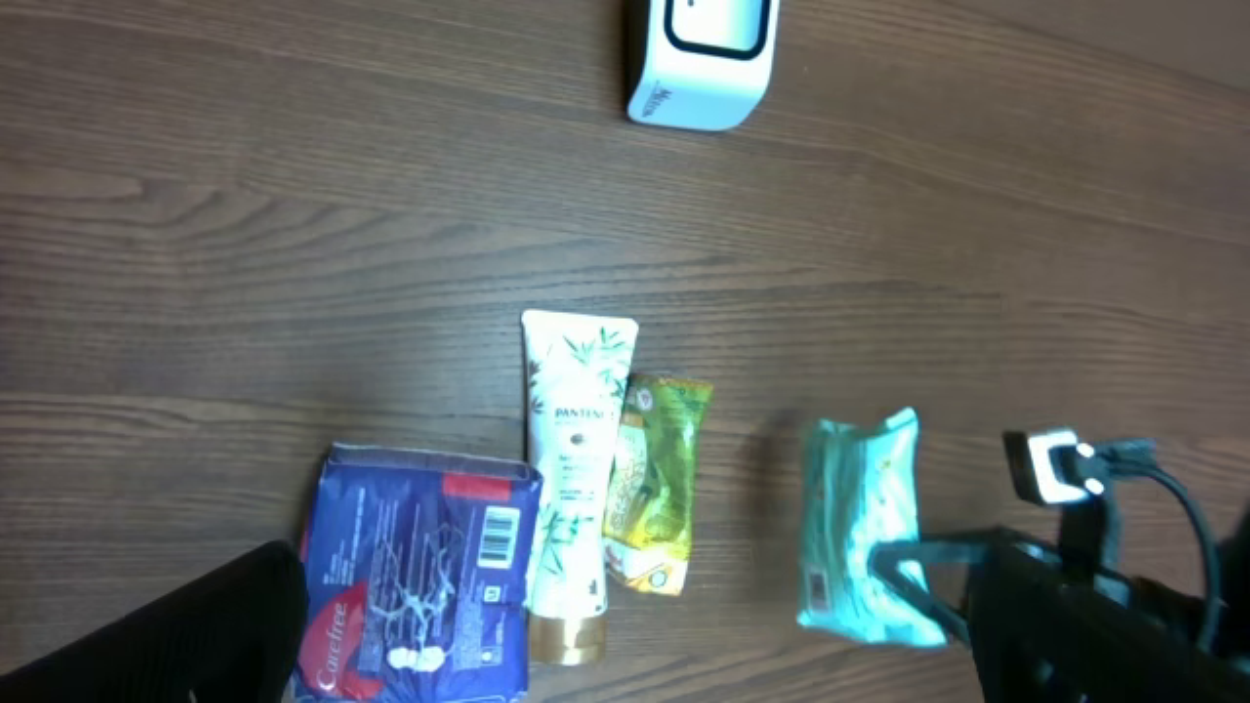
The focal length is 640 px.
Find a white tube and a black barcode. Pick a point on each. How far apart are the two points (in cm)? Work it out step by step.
White tube: pixel (579, 344), depth: about 41.2 cm
Black barcode: pixel (500, 524), depth: about 35.1 cm
Gap across the image: about 10.7 cm
Depth gap = 41.2 - 35.1 = 6.1 cm
Straight-line distance = sqrt(gap across the image^2 + depth gap^2) = sqrt(10.7^2 + 6.1^2) = 12.3 cm
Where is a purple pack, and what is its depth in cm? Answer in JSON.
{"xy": [418, 536], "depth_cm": 33.5}
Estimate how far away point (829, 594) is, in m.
0.36
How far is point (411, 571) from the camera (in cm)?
33.2
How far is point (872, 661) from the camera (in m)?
0.48
